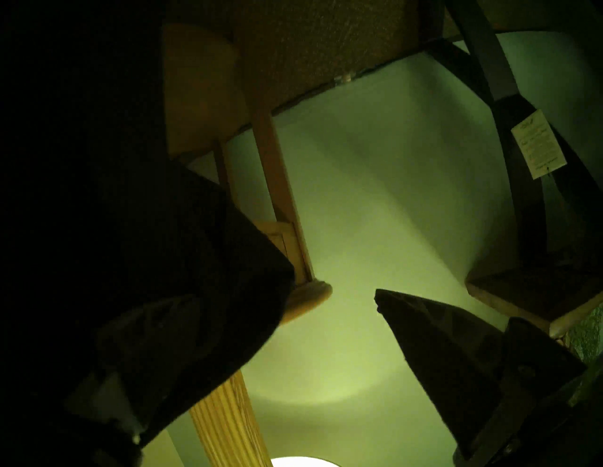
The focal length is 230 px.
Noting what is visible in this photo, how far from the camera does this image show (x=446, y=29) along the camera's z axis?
545 millimetres

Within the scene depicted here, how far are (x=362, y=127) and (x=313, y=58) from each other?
0.820 feet

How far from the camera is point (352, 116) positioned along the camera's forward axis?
0.72 m

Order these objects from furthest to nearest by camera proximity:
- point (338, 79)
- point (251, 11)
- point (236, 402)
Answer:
point (338, 79), point (251, 11), point (236, 402)

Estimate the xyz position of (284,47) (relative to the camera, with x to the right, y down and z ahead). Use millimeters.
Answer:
(-40, -490, 551)

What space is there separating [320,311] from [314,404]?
0.32 meters

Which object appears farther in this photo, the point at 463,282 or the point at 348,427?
the point at 348,427

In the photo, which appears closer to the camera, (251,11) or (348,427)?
(251,11)

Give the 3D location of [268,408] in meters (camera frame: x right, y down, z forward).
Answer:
(-0.111, 0.628, 0.745)

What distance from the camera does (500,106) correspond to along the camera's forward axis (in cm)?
38.5

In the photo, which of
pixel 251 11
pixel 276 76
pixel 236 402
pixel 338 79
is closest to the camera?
pixel 236 402

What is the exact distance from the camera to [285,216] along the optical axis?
15.04 inches

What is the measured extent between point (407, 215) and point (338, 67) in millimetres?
505

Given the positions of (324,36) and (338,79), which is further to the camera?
(338,79)

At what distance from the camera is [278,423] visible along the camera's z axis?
0.73 metres

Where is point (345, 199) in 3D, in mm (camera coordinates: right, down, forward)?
(143, -101, 704)

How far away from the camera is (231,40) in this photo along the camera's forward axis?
0.47 metres

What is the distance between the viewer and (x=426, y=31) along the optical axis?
55.4cm

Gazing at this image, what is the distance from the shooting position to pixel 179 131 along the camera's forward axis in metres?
0.60

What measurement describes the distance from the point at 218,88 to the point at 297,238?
1.362 feet

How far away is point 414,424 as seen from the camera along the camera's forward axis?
57.7 cm

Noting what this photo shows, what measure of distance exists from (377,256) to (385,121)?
1.358 feet

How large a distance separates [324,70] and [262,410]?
1167 millimetres
